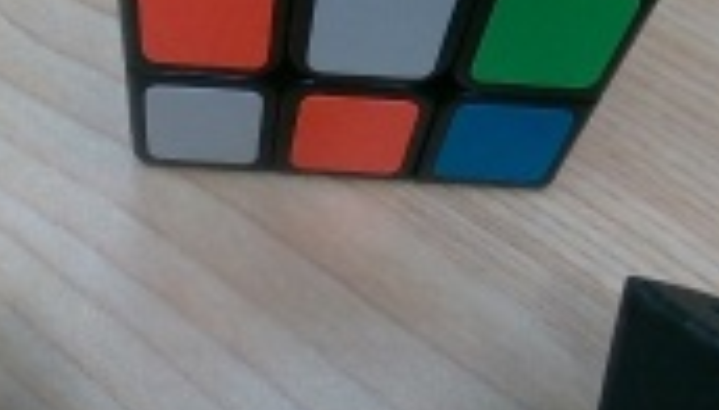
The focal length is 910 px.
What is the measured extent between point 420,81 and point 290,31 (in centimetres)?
1.7

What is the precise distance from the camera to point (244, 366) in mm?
107

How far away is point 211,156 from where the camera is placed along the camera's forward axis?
0.12 metres

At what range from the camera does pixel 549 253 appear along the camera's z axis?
12.3 centimetres

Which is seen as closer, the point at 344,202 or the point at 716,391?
the point at 716,391

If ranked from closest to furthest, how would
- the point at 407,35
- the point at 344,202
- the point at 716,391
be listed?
the point at 716,391, the point at 407,35, the point at 344,202

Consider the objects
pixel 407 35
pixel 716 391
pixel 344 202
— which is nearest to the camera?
pixel 716 391

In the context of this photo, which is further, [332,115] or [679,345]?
[332,115]

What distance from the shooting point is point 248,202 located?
121mm

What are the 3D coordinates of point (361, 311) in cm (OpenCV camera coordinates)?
(0.0, 1.3, 11.4)

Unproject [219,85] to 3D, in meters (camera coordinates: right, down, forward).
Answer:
(-0.017, -0.014, 0.108)

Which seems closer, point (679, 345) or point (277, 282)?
point (679, 345)

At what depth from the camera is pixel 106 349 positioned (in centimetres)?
10.6

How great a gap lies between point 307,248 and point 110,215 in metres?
0.03

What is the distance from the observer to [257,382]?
0.348 ft

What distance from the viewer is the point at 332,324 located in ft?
0.37

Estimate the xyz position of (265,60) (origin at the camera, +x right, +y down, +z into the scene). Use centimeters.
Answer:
(-1.1, -1.6, 10.5)

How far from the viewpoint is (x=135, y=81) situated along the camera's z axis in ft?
0.35

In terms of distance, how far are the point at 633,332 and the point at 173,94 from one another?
0.06 metres

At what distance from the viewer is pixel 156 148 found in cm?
11.7

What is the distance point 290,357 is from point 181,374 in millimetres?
13

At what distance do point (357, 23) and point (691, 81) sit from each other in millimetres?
64

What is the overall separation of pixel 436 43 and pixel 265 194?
32 mm
